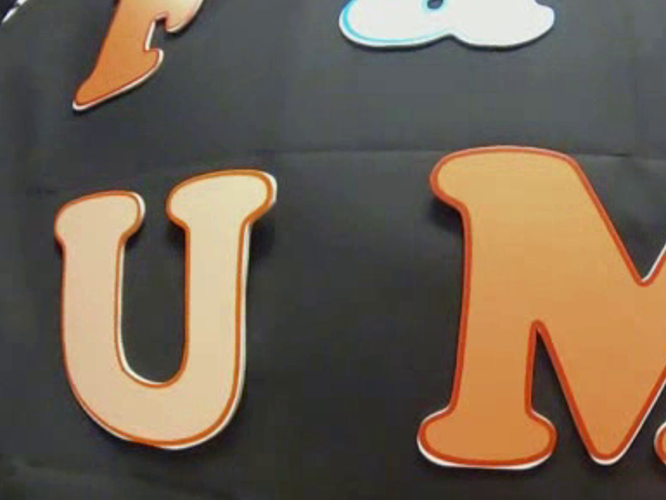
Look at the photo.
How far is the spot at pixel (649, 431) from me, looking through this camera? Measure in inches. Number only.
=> 15.7
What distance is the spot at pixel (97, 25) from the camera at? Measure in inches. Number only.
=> 29.4
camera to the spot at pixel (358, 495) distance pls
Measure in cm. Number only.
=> 47.2
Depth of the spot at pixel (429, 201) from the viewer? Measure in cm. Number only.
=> 50.3
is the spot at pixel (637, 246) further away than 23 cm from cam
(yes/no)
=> yes
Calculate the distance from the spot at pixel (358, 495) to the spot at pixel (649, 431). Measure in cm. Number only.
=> 28.2
